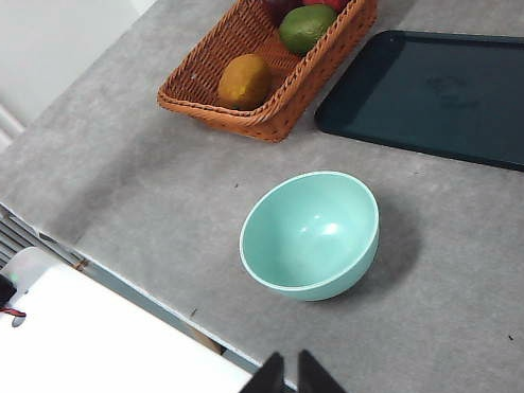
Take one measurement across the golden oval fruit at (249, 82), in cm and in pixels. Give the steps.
Actual span ~ 5.9 cm
Opposite edges: (220, 76), (269, 86)
Span in pixels = sqrt((269 - 220)**2 + (86 - 76)**2) = 50 px
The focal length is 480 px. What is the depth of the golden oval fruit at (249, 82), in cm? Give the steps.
Depth = focal length * actual span / span in pixels = 480 * 5.9 / 50 = 56.6 cm
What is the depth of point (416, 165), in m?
0.458
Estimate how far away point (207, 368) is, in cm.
41.8
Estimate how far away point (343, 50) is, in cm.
56.8
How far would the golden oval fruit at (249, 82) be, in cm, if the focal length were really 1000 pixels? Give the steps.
Depth = focal length * actual span / span in pixels = 1000 * 5.9 / 50 = 118.0 cm
